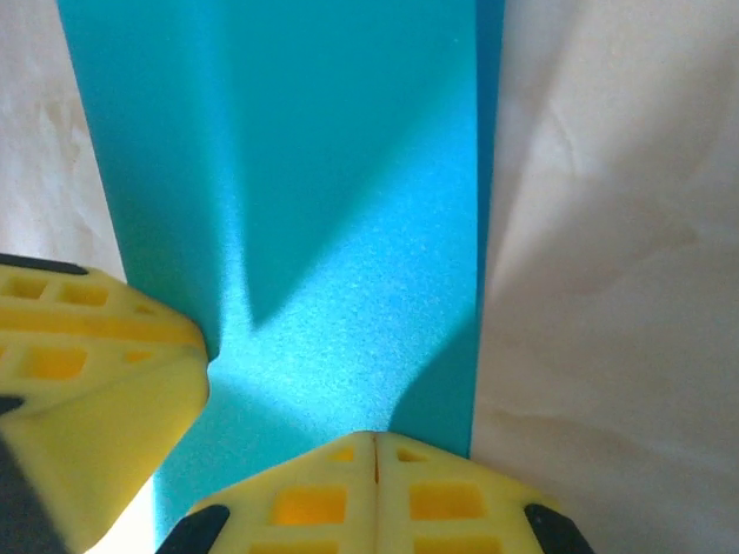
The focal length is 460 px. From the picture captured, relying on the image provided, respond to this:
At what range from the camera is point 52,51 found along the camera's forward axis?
13.4 cm

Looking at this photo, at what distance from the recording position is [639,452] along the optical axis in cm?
6.4

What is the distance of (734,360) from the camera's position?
0.179 ft

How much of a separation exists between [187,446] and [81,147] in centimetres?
9.4

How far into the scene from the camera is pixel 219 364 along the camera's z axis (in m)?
0.11

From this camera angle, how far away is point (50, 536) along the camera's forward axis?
8.2 cm

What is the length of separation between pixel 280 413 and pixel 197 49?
78 millimetres

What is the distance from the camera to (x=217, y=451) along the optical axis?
0.410 ft

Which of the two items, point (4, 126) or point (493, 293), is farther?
point (4, 126)

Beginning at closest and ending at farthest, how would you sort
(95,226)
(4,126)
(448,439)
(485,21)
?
(485,21) < (448,439) < (95,226) < (4,126)

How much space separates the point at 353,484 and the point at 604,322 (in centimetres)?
4.3

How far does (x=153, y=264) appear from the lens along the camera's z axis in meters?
0.12

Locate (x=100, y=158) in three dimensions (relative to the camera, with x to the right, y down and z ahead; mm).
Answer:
(-66, -29, 113)

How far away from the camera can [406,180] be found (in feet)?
0.24

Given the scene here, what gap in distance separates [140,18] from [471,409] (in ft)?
0.33

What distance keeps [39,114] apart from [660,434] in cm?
18.6

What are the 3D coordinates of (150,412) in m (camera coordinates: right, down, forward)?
(-0.044, 0.027, 0.093)

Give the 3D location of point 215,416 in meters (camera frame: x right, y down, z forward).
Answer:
(-0.040, 0.037, 0.121)

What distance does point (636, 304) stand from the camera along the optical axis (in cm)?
6.0

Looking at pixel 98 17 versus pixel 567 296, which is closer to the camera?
pixel 567 296

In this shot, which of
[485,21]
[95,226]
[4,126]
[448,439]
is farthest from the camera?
[4,126]

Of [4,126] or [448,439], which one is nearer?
[448,439]

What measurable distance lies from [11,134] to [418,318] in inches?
6.84
